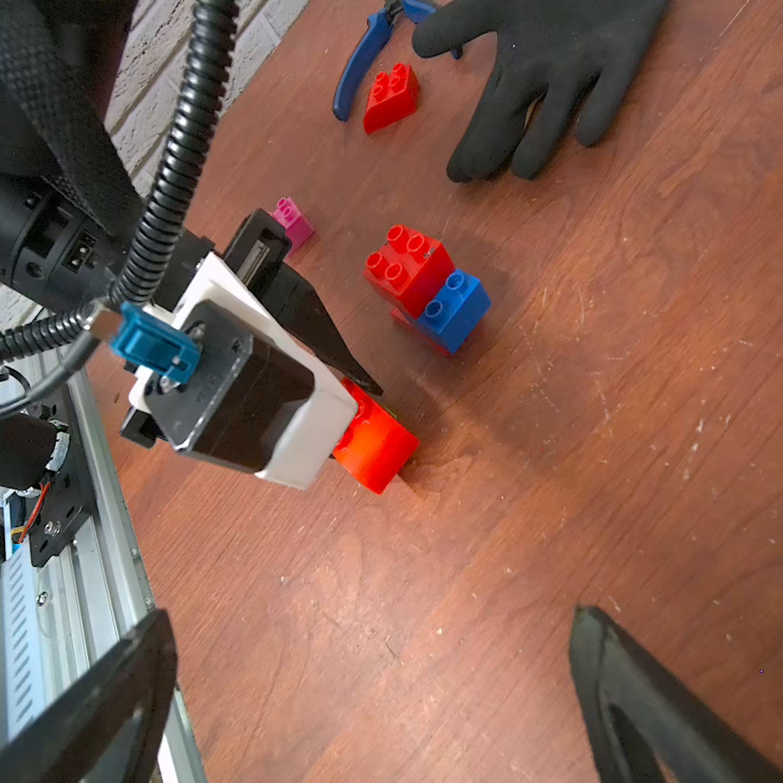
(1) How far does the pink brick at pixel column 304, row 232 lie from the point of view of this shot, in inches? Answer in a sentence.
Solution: The camera is separated from the pink brick at pixel column 304, row 232 by 13.7 in.
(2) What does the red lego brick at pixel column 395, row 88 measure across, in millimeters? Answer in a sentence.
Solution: The red lego brick at pixel column 395, row 88 measures 43 mm across.
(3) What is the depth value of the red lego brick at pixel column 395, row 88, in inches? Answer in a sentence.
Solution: In camera coordinates, the red lego brick at pixel column 395, row 88 has a depth of 13.4 in.
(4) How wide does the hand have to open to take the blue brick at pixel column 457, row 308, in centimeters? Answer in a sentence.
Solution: The real-world width of the blue brick at pixel column 457, row 308 is close to 3.3 cm.
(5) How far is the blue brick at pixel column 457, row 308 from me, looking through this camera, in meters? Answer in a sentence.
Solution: The distance from the camera to the blue brick at pixel column 457, row 308 is 0.205 m.
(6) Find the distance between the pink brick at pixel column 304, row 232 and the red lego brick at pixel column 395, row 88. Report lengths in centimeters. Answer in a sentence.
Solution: The red lego brick at pixel column 395, row 88 lies at a distance from the pink brick at pixel column 304, row 232 of about 12.4 cm.
